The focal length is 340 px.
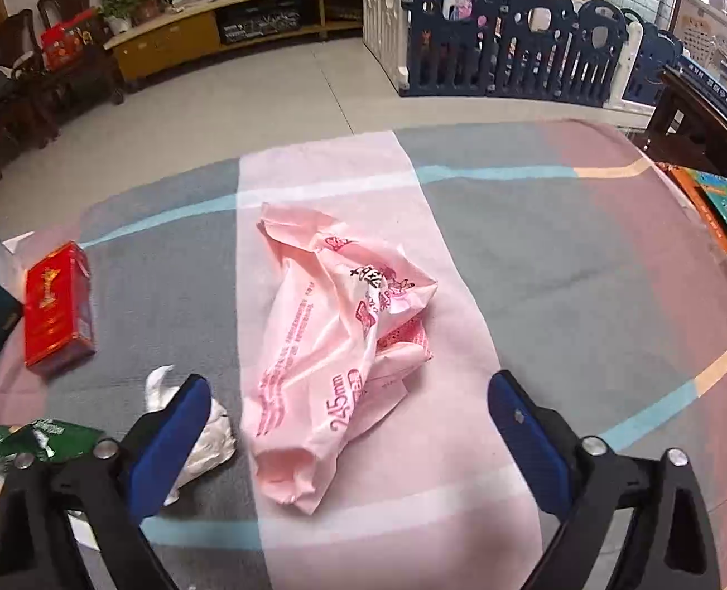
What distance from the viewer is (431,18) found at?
2.934ft

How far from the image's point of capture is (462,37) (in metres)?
0.971

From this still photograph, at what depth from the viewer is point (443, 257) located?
200mm

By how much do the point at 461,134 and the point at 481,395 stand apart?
8.74 inches

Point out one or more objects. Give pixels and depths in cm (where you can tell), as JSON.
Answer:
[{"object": "crumpled pink wrapper", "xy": [340, 358], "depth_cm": 11.9}, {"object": "white tissue wad", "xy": [206, 439]}]

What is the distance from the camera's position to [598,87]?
116.3 centimetres

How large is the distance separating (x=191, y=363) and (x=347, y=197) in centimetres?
14.5

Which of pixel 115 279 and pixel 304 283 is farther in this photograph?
pixel 115 279

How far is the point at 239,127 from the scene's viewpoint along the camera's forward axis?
1124 mm

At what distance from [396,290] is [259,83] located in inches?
62.81

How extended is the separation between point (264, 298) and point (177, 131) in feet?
4.496

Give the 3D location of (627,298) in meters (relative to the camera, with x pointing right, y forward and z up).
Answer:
(0.179, 0.183, -0.004)

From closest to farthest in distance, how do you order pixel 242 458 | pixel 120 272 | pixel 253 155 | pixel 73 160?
pixel 242 458 → pixel 120 272 → pixel 253 155 → pixel 73 160

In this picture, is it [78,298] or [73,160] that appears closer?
[78,298]

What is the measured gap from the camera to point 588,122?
292mm

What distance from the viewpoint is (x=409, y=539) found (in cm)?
12.4

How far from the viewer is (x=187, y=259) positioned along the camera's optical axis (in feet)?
0.661

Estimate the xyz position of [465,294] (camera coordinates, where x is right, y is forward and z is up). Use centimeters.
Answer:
(5.7, 18.7, 0.0)
